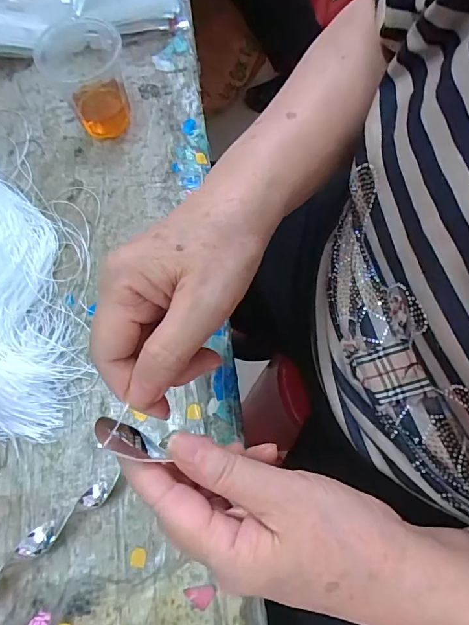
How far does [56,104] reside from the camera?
0.41m

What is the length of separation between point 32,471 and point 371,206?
28.4 cm

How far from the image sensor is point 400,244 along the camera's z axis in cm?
22.0

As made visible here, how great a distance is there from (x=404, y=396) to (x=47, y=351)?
0.823ft

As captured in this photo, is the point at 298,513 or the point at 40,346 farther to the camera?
the point at 40,346

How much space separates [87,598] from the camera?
27.6 centimetres

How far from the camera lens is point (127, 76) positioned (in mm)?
412

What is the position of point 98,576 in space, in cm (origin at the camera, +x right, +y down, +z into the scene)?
(-8.9, 17.3, 28.0)

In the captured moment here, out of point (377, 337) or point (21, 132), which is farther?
point (21, 132)

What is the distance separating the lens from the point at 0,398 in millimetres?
305

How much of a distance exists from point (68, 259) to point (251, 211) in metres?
0.21

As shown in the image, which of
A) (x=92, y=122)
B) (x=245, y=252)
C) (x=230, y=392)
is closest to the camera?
(x=245, y=252)

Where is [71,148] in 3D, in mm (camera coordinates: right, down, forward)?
(-149, -150, 392)

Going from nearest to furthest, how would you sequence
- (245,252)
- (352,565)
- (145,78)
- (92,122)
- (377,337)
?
(352,565)
(245,252)
(377,337)
(92,122)
(145,78)

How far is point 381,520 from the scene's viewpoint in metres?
0.18

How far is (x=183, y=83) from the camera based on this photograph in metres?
0.41

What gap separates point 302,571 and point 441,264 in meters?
0.15

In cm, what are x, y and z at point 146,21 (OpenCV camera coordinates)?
(-8.6, -28.3, 41.8)

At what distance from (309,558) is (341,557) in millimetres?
12

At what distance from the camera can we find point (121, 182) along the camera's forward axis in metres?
0.38

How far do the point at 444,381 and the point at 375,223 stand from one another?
89 millimetres

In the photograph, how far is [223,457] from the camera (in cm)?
19.5
